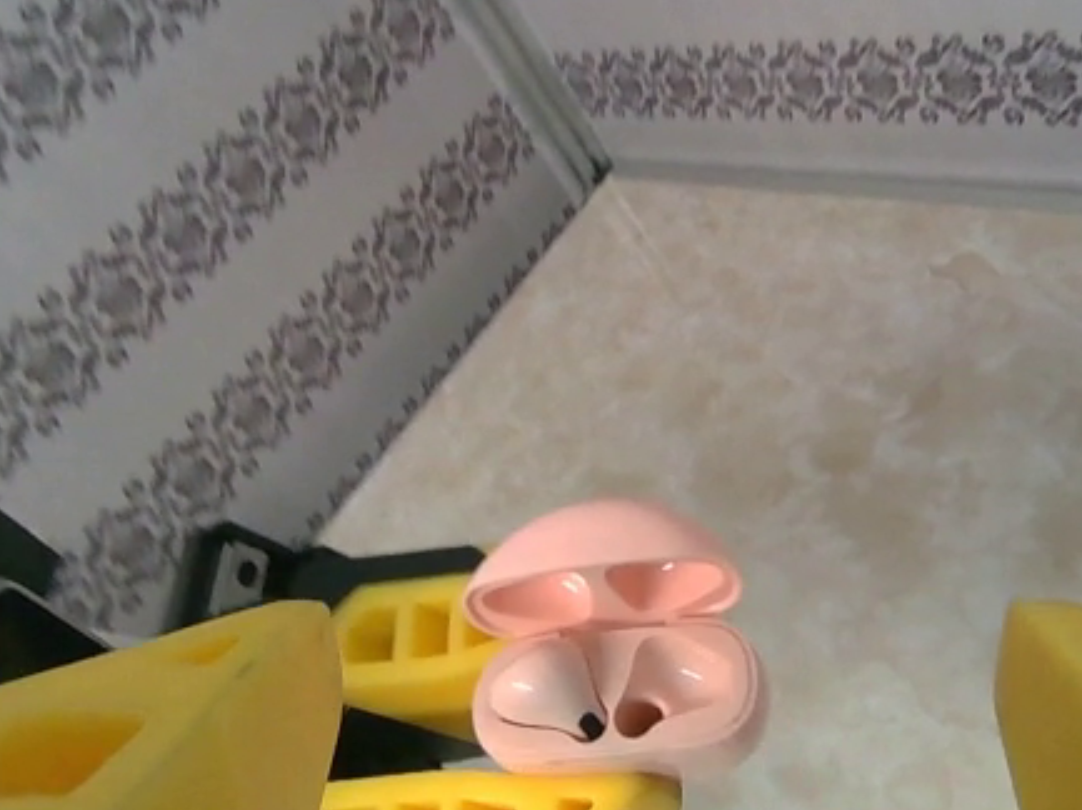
[request] Estimate how far from the lens the earbud is.
A: 6 in
B: 12 in
[reply] A
[request] Exceeds 0.2 in in width: the earbud?
A: Yes
B: No
[reply] A
[request] How far is the pinkish charging case from me, looking through this camera?
A: 6 in
B: 4 in
[reply] A
